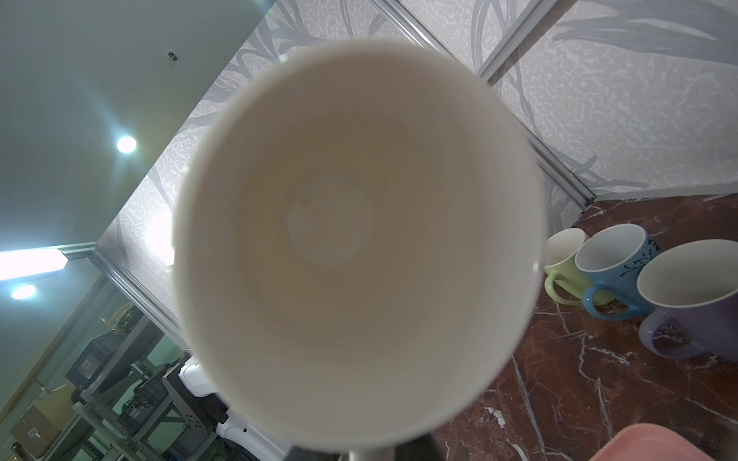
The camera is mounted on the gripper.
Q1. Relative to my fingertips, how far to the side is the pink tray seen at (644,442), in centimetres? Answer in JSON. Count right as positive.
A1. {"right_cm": 30.1}

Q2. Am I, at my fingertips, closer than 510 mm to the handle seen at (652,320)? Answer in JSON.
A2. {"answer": true}

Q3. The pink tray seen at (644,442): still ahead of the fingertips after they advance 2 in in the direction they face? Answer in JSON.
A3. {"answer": true}

